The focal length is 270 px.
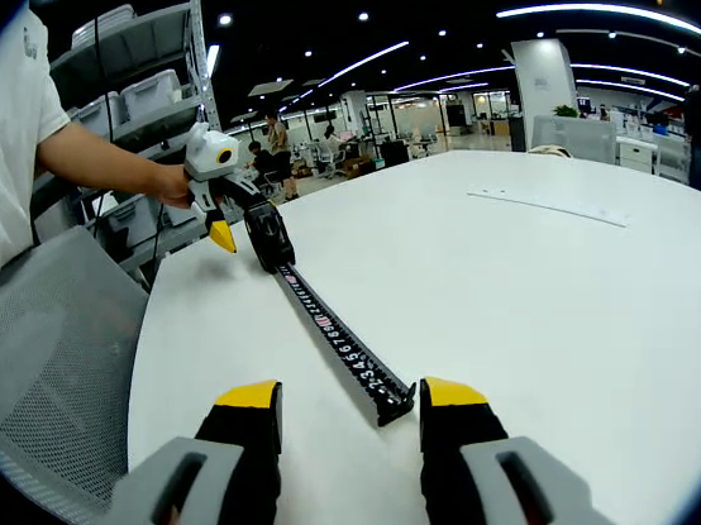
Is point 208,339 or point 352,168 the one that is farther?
point 352,168

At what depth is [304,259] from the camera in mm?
358

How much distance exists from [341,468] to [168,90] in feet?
4.643

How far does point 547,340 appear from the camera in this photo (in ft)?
0.477

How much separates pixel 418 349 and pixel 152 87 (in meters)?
1.431

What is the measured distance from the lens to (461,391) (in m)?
0.089

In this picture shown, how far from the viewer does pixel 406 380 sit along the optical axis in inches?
6.19

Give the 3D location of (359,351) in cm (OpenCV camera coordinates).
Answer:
(0.6, 6.0, 17.4)

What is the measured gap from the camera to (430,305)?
0.218m

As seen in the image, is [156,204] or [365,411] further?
[156,204]

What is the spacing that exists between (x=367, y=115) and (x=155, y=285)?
5937mm

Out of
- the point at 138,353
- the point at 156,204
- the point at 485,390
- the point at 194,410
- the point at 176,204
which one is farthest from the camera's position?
the point at 156,204

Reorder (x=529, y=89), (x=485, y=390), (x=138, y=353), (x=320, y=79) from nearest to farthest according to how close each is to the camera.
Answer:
(x=485, y=390), (x=138, y=353), (x=529, y=89), (x=320, y=79)

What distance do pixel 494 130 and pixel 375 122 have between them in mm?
2757

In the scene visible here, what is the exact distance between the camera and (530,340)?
15.1cm

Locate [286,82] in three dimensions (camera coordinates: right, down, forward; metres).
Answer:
(-1.288, -3.582, 4.372)

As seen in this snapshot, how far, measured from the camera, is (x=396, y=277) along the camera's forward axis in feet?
0.879

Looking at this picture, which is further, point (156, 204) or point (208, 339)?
point (156, 204)

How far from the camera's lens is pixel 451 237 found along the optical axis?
0.318 m

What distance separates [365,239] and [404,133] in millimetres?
5783

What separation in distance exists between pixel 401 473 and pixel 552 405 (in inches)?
3.66

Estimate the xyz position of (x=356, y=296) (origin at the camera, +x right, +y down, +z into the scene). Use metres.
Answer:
(0.005, 0.033, 0.254)

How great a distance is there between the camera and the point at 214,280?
36.7 centimetres
